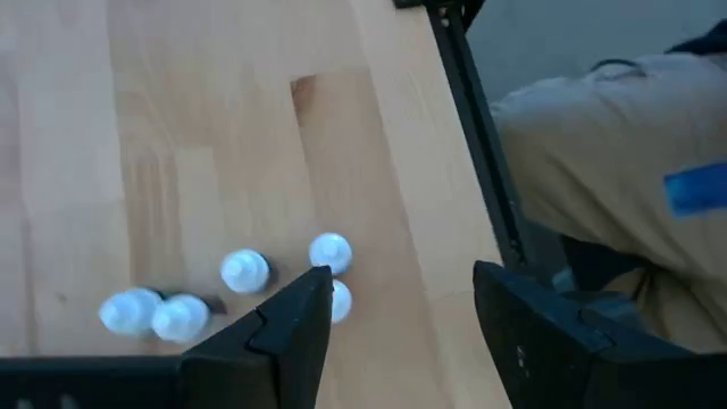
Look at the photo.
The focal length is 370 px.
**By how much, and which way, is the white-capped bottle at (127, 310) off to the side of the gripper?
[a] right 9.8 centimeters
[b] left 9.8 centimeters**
[b] left 9.8 centimeters

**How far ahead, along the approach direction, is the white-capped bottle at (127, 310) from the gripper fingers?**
1.7 centimeters

